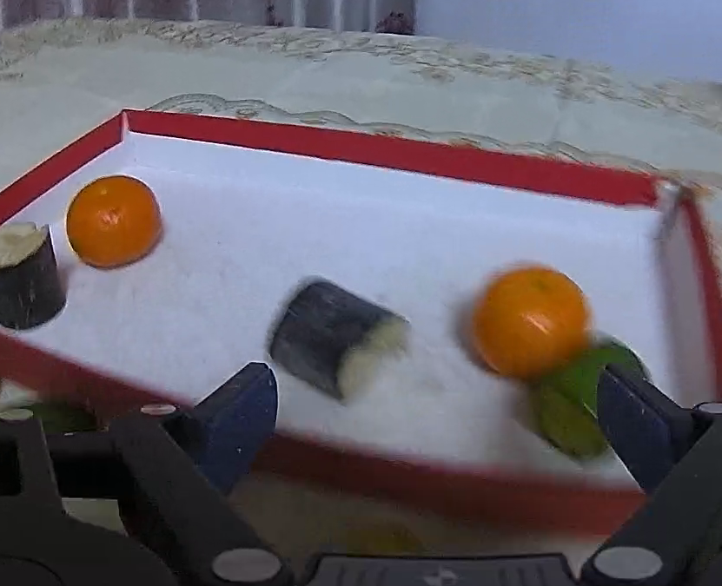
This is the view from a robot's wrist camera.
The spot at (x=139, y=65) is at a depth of 20.9 inches.
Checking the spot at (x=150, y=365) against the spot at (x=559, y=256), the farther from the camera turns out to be the spot at (x=559, y=256).
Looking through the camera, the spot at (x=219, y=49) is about 22.2 inches away.
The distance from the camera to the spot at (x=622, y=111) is 18.2 inches.
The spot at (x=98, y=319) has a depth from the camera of 9.9 inches.
